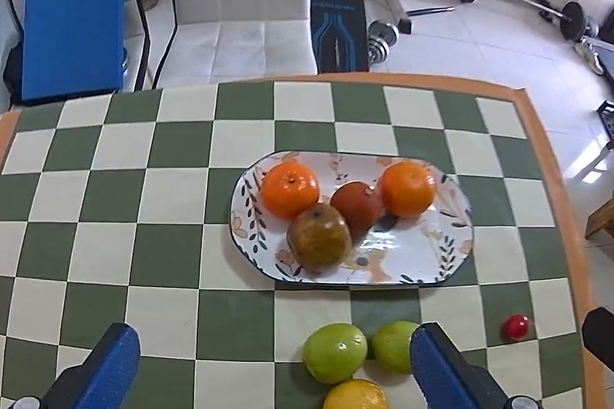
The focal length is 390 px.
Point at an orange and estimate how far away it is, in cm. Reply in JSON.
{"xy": [407, 182], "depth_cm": 39.5}
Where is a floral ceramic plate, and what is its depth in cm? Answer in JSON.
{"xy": [421, 250], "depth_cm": 41.3}
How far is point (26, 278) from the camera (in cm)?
39.6
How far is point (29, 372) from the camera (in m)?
0.349
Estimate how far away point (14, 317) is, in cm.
37.6
